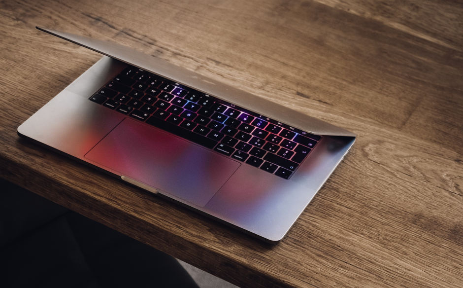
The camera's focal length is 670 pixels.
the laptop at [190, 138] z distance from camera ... 80.9 cm
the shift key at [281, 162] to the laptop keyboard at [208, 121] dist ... 10.9 cm
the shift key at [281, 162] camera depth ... 78.6 cm
